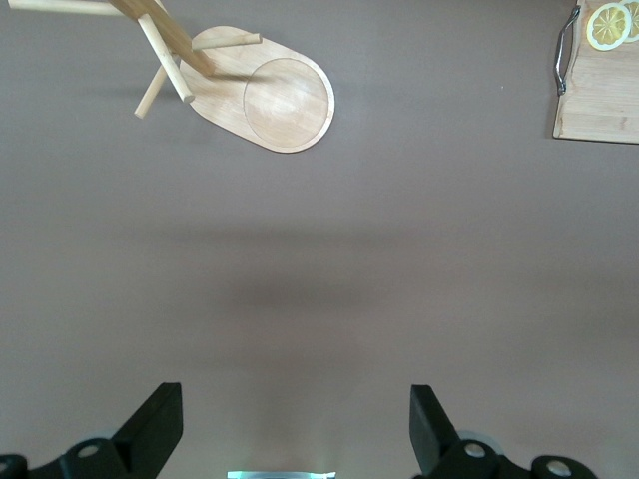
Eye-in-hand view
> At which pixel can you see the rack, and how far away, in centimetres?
(264, 95), 54cm
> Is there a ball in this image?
No.
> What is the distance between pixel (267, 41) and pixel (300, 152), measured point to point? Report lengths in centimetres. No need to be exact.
15
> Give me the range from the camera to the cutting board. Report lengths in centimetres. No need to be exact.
56
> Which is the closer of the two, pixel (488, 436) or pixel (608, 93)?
pixel (608, 93)
